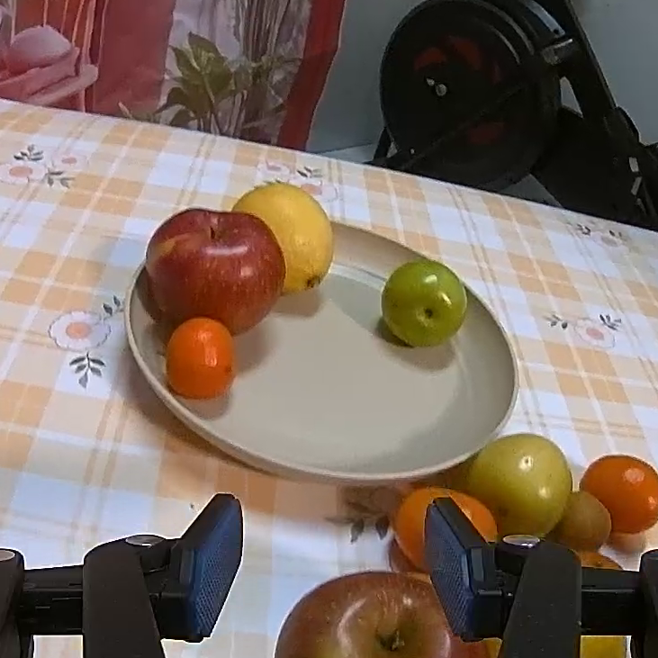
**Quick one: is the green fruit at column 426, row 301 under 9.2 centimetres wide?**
Yes.

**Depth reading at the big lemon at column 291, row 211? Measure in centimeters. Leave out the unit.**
34.5

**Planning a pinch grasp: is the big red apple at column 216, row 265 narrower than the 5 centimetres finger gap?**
No.

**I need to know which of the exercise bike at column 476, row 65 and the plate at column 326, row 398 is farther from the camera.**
exercise bike

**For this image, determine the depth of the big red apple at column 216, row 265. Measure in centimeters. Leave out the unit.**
29.1

